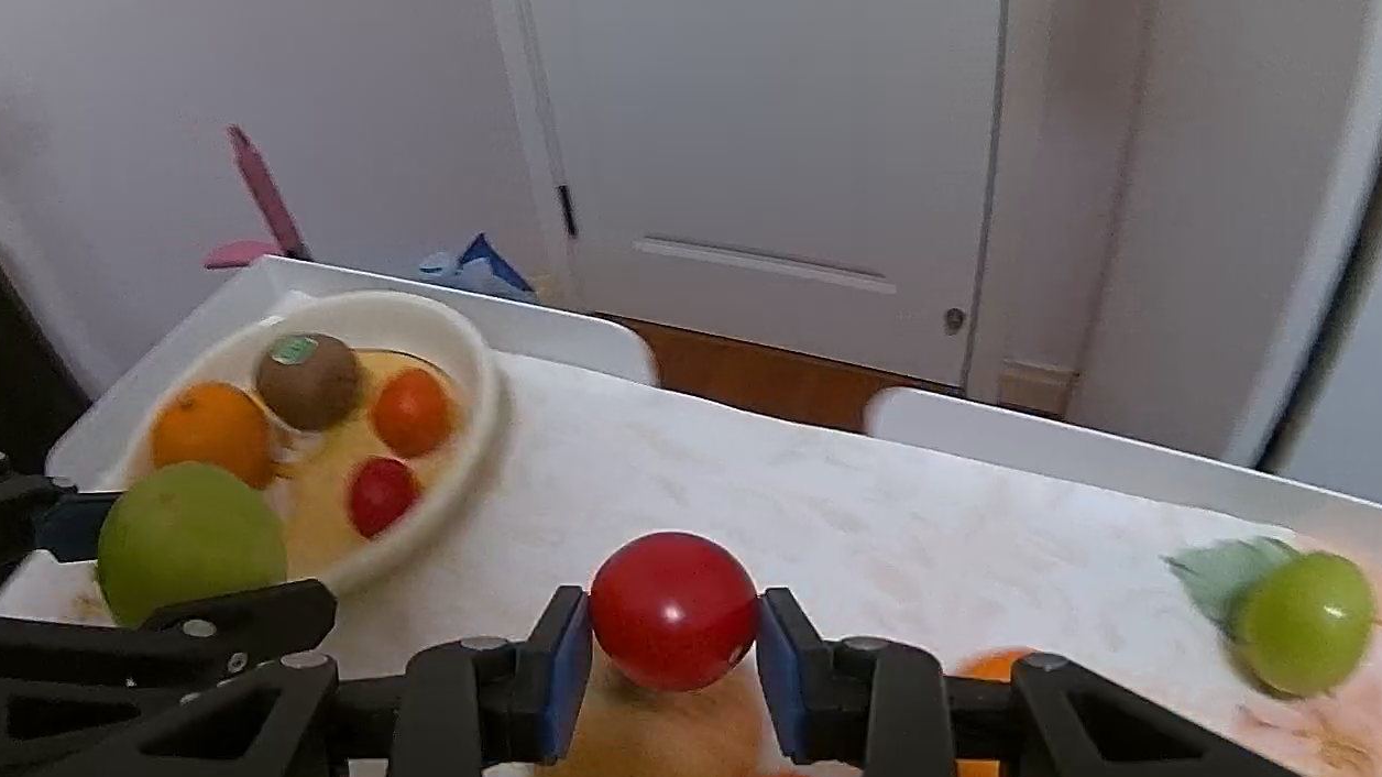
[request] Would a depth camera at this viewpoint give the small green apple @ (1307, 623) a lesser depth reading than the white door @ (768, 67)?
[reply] Yes
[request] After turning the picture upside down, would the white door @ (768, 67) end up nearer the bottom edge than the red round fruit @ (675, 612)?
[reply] Yes
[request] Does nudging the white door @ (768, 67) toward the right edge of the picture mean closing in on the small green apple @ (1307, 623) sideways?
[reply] Yes
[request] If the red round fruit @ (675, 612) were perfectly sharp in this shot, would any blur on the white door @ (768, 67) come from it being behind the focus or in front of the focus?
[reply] Behind the focus
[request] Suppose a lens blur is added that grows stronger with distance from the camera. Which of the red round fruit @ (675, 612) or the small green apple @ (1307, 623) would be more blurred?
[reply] The small green apple
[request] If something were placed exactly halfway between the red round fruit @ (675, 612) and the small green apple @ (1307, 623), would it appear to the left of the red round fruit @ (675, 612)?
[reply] No
